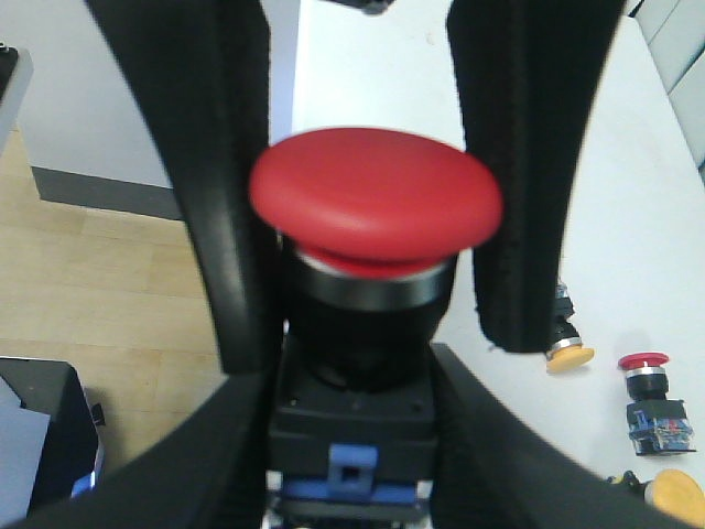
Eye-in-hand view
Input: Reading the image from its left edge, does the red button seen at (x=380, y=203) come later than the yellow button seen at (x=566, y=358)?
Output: no
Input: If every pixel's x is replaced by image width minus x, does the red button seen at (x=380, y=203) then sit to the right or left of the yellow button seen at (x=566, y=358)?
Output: right
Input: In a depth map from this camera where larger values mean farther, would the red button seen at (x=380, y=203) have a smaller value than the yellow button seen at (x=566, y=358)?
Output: yes
